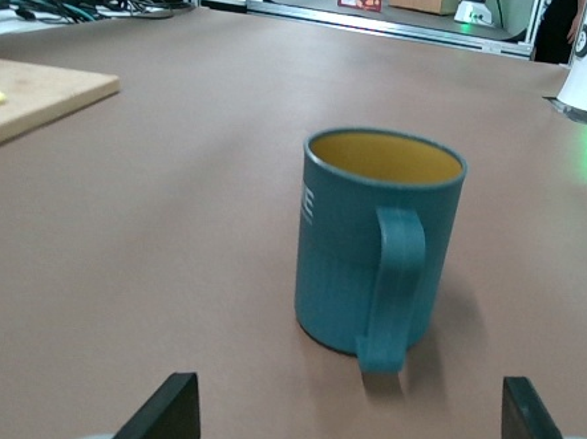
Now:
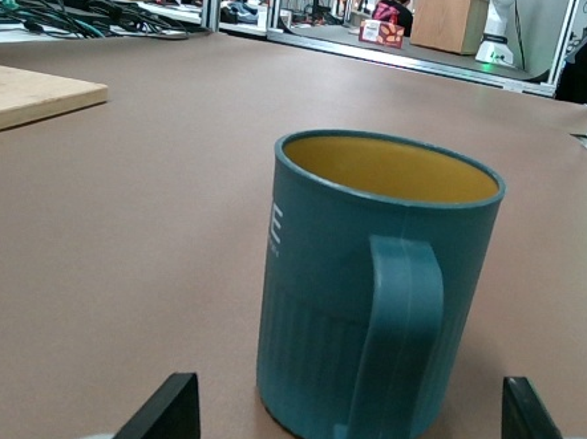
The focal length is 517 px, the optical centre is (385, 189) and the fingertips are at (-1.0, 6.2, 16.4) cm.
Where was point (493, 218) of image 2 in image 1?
[459, 192]
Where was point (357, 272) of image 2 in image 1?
[369, 232]
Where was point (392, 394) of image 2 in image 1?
[395, 308]
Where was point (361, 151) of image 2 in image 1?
[364, 144]
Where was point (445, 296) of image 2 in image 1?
[427, 247]
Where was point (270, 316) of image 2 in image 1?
[306, 266]
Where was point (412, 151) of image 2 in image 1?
[400, 141]
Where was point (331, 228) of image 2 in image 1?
[348, 203]
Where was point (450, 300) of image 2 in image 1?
[431, 250]
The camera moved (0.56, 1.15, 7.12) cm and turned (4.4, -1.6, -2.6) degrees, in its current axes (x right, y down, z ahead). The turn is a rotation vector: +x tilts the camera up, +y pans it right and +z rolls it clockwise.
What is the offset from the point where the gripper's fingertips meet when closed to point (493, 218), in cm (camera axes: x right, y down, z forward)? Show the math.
Match in image 1: (459, 192)
Lens distortion: small
Without the rotation = (459, 192) rotated by (-4.4, 1.6, 2.6) degrees = (473, 236)
Parallax in x = 473 - 493 = -20 px
Pixels from centre = 473 - 385 = 88 px
Depth = (focal length * move right - pixels from centre * move ahead) / parallax = (517 * 0.56 - 88 * 7.12) / (-20) = (289.52 - 626.56) / (-20) = -337.04 / (-20) = 16.9 cm
Right of the camera = (x - centre x) * depth / focal length = (493 - 385) * 16.9 / 517 = 3.5 cm
Down from the camera = (y - centre y) * depth / focal length = (218 - 189) * 16.9 / 517 = 0.9 cm
From the fingertips = (right, down, depth) - fingertips = (3.5, 0.9, 16.9) - (-1.0, 6.2, 16.4) = (4.5, -5.3, 0.5) cm
Between the fingers? no
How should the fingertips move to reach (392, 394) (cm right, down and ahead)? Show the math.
Match in image 1: (395, 308)
Lens distortion: small
Without the rotation = (395, 308) rotated by (-4.4, 1.6, 2.6) degrees = (403, 351)
Parallax in y = 351 - 394 = -43 px
Pixels from centre = 351 - 189 = 162 px
Depth = (focal length * move down - pixels from centre * move ahead) / parallax = (517 * 1.15 - 162 * 7.12) / (-43) = (594.55 - 1153.44) / (-43) = -558.89 / (-43) = 13.0 cm
Right of the camera = (x - centre x) * depth / focal length = (392 - 385) * 13.0 / 517 = 0.2 cm
Down from the camera = (y - centre y) * depth / focal length = (394 - 189) * 13.0 / 517 = 5.2 cm
From the fingertips = (right, down, depth) - fingertips = (0.2, 5.2, 13.0) - (-1.0, 6.2, 16.4) = (1.2, -1.0, -3.4) cm
Between the fingers? maybe
